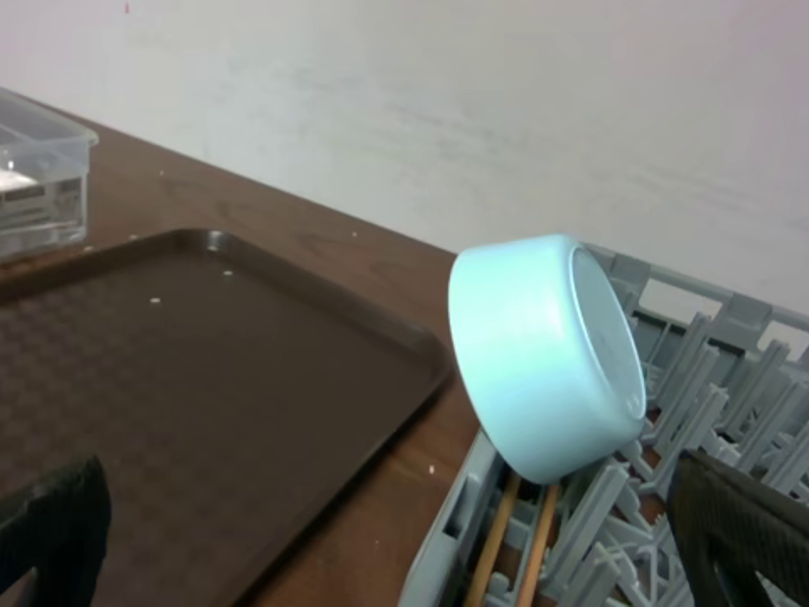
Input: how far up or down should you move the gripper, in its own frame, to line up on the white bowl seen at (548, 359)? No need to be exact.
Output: Down by 4 centimeters.
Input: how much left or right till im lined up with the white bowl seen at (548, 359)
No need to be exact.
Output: Right by 6 centimeters.
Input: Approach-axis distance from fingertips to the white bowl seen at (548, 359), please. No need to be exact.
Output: ~11 centimeters.
